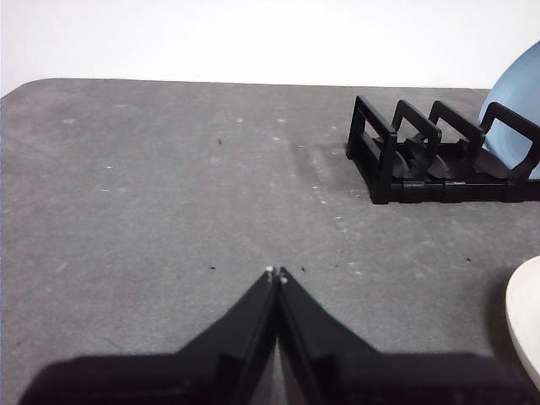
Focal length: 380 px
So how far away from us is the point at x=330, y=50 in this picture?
About 737 millimetres.
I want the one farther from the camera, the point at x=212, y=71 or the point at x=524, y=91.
The point at x=212, y=71.
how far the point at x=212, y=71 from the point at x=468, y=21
About 503 millimetres.
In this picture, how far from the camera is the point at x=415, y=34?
About 745 millimetres.
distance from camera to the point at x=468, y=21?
About 743 millimetres.
